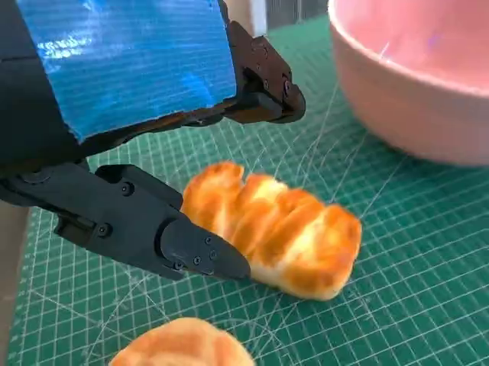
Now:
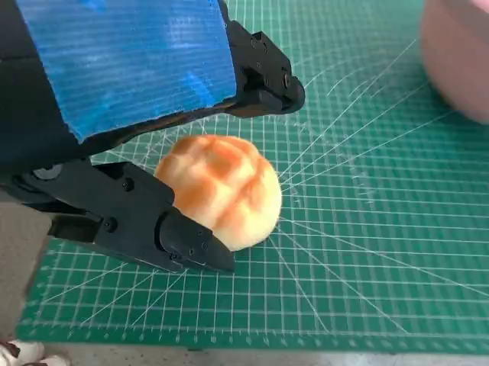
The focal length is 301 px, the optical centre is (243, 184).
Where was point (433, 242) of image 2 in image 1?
[463, 345]
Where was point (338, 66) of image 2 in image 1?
[272, 144]
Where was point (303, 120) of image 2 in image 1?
hidden
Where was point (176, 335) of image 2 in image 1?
out of view
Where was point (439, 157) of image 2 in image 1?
[419, 217]
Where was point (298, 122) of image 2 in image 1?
hidden
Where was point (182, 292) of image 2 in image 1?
out of view
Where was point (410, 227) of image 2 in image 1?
[428, 333]
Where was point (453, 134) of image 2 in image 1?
[421, 181]
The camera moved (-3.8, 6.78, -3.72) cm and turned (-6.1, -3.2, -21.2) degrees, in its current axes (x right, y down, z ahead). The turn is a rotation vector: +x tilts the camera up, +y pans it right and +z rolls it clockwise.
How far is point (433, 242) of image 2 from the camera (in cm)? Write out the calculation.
Same point in image 1: (463, 345)
Lens distortion: small
Without the rotation = (463, 345) rotated by (6.1, 3.2, 21.2) degrees = (408, 380)
Shift in y = 380 - 242 = 138 px
Pixels from centre = 380 - 184 = 196 px
Depth = (focal length * move down - pixels from centre * move ahead) / shift = (301 * 6.78 - 196 * (-3.72)) / 138 = (2040.78 - (-729.12)) / 138 = 2769.9 / 138 = 20.1 cm
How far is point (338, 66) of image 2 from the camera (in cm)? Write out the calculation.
Same point in image 1: (272, 144)
Lens distortion: small
Without the rotation = (272, 144) rotated by (6.1, 3.2, 21.2) degrees = (308, 128)
Shift in y = 128 - 66 = 62 px
Pixels from centre = 128 - 184 = -56 px
Depth = (focal length * move down - pixels from centre * move ahead) / shift = (301 * 6.78 - (-56) * (-3.72)) / 62 = (2040.78 - 208.32) / 62 = 1832.46 / 62 = 29.6 cm
